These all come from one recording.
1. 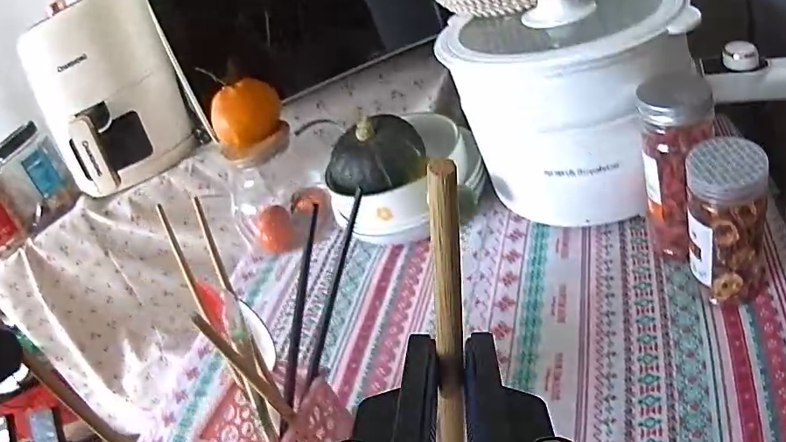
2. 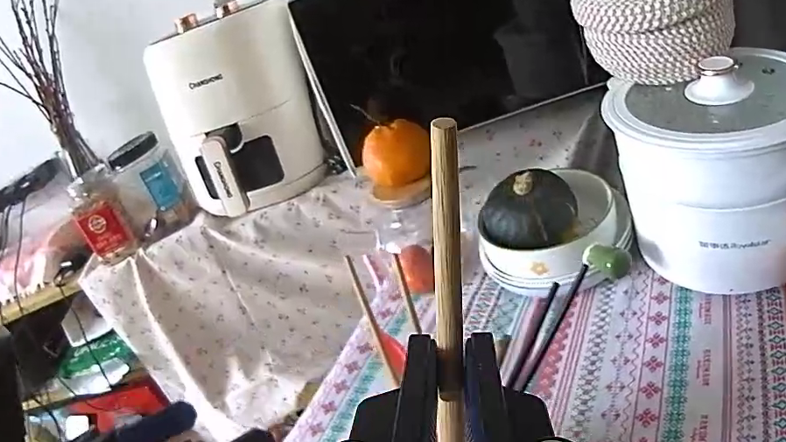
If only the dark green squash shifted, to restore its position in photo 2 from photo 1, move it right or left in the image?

right

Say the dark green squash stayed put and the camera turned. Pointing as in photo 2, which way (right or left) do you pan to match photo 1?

right

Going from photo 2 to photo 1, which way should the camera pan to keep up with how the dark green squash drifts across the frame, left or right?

left

